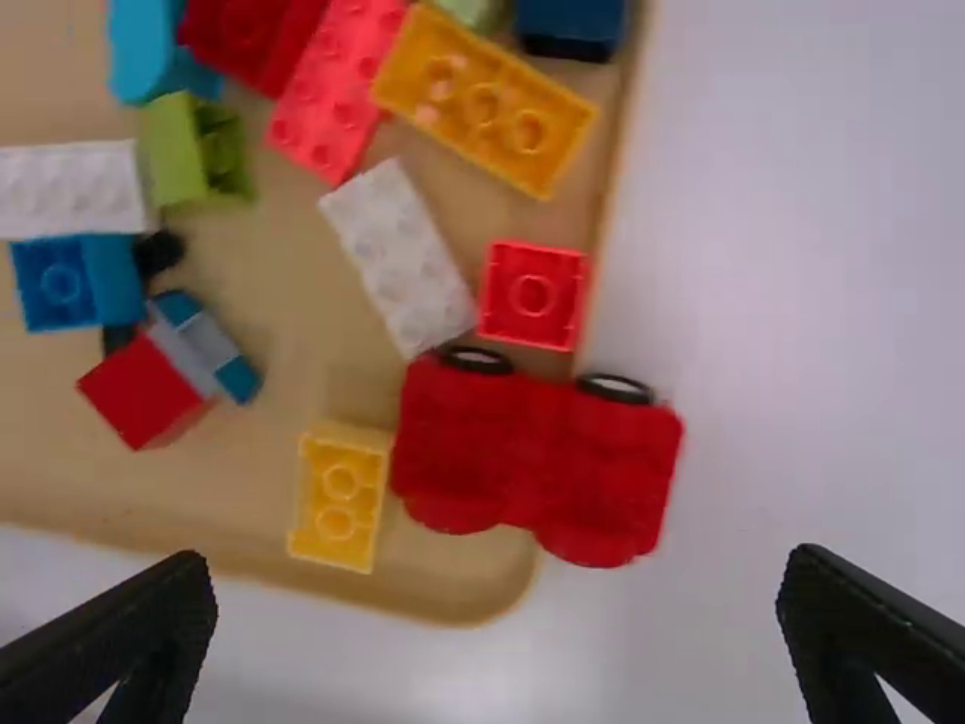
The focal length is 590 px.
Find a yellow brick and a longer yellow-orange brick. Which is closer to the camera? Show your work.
Yellow brick: pixel (340, 506), depth ≈ 21.2 cm
Longer yellow-orange brick: pixel (483, 103), depth ≈ 18.1 cm
Comparison: 18.1 < 21.2
Closer to the camera: longer yellow-orange brick
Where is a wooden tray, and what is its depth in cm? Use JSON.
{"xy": [273, 579], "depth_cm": 23.8}
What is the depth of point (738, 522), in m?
0.221
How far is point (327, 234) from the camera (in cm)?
21.7
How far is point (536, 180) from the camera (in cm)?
18.4
